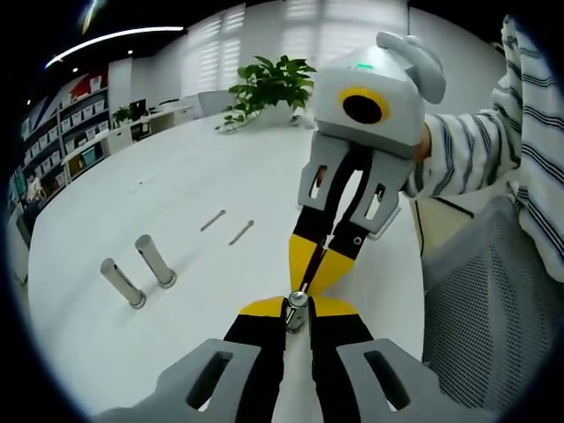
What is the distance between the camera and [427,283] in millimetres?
208

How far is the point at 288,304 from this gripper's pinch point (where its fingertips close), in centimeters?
0.8

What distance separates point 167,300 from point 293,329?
137 mm

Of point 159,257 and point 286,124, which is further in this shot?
point 286,124

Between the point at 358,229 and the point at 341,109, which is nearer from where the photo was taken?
the point at 341,109

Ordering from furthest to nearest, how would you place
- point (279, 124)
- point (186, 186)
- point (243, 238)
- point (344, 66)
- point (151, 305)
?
point (279, 124) → point (186, 186) → point (243, 238) → point (151, 305) → point (344, 66)

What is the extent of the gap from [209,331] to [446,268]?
297mm

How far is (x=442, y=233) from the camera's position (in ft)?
4.96

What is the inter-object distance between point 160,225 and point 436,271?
0.42 meters

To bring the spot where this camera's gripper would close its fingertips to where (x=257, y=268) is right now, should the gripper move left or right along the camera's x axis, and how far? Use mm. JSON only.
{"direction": "left", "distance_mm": 46}

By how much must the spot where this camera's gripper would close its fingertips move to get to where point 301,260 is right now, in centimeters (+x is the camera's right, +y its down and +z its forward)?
(0.2, -2.7, 1.4)

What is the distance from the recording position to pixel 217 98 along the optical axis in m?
1.13

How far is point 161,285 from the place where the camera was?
16.1 cm

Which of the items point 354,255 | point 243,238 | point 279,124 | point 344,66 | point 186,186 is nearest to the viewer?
point 344,66

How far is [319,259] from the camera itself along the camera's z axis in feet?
0.43

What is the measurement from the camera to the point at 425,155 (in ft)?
0.48

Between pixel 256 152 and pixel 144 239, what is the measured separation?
1.361 ft

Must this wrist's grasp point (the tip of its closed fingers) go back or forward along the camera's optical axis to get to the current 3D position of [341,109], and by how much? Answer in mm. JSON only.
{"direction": "back", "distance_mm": 21}

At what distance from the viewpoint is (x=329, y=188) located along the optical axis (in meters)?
0.13

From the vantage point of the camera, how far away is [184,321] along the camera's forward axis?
0.14 m

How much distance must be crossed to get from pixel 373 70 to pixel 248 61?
10.197ft

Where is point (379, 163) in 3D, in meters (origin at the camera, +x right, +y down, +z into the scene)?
(0.061, -0.038, 0.122)

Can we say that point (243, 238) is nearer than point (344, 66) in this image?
No

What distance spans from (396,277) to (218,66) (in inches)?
140.91

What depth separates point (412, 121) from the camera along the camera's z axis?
0.08 m

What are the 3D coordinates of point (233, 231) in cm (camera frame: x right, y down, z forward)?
(-8.3, 2.1, 24.8)

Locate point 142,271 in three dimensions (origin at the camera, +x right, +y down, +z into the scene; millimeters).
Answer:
(-193, 71, 170)
